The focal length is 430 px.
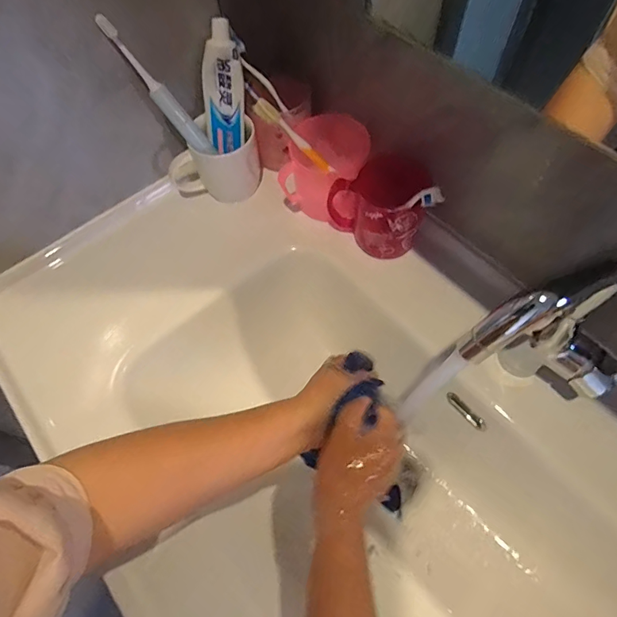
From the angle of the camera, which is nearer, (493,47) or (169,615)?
(169,615)

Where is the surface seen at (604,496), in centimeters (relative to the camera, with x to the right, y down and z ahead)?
(34.7, 22.0, 50.2)

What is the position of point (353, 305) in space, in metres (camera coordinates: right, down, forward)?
(0.061, -0.004, 0.583)

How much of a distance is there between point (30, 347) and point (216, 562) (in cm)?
32.5

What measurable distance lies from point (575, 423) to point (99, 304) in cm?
62.6

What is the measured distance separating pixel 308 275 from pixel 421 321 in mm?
164

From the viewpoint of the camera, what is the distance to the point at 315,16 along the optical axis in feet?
1.659

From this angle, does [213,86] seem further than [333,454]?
Yes

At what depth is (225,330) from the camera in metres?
0.545

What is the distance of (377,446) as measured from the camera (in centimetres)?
38.8

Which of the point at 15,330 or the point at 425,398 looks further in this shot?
the point at 425,398

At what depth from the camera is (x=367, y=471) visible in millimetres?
376

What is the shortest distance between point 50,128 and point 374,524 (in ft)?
1.965

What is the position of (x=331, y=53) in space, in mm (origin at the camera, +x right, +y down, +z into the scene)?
(28, -317, 531)

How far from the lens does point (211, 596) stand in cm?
46.4

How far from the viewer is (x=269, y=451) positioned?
1.213ft

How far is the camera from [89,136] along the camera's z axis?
49.5 cm

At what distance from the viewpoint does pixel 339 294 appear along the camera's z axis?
58.0 centimetres

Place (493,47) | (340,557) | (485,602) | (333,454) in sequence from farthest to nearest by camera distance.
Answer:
(493,47) > (485,602) > (333,454) > (340,557)

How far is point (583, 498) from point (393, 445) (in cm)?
30.0

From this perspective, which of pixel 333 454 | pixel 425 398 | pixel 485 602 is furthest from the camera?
pixel 425 398

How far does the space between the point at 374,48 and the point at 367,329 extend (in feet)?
1.141

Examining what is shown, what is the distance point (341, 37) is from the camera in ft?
1.689
